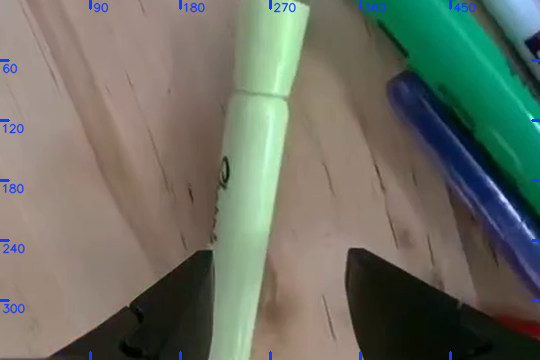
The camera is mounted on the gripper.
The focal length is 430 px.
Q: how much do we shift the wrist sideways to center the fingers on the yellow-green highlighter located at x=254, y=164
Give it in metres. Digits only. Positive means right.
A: -0.008
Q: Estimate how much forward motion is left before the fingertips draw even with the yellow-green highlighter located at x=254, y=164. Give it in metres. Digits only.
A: 0.008
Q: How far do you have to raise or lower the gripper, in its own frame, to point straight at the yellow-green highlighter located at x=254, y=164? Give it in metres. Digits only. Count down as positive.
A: -0.025
